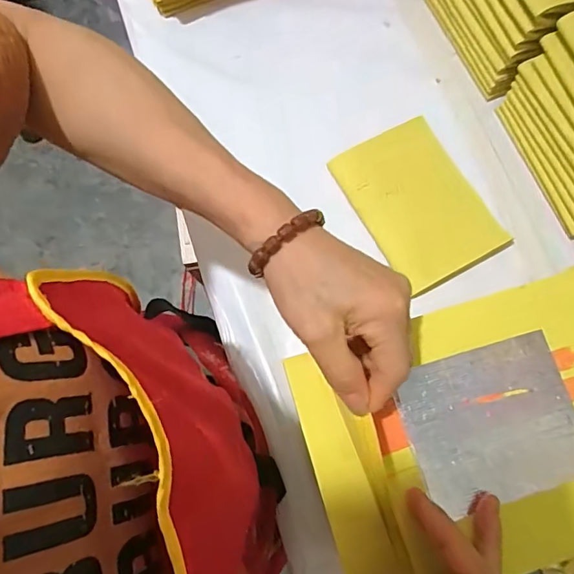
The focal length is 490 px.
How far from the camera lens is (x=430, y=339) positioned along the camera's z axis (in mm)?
312

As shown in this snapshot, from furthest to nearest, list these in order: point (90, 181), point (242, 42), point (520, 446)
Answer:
1. point (90, 181)
2. point (242, 42)
3. point (520, 446)

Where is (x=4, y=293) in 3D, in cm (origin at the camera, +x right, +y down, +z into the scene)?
(-10.4, 0.2, 17.8)

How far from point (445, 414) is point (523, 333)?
7.3 centimetres

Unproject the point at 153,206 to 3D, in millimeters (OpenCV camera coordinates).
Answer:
(-410, -247, 1491)

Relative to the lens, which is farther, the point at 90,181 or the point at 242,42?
the point at 90,181

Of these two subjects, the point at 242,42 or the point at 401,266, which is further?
the point at 242,42

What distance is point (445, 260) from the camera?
1.503 feet

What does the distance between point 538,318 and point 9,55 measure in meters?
0.339

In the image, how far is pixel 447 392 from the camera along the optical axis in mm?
307

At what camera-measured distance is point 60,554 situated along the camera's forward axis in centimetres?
15.8

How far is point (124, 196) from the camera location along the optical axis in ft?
4.900

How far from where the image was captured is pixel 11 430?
6.18 inches

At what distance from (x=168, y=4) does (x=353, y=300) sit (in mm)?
479

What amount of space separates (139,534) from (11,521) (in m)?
0.056

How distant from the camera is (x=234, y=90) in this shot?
0.557 m

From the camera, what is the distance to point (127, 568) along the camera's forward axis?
0.592ft

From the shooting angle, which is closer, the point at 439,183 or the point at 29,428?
the point at 29,428

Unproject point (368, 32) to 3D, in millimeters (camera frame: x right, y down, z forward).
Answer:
(91, -282, 539)

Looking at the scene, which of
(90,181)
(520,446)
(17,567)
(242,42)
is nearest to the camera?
(17,567)

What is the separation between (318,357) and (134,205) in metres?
1.362

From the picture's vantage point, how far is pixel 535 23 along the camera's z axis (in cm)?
43.2

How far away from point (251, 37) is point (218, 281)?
0.287 meters
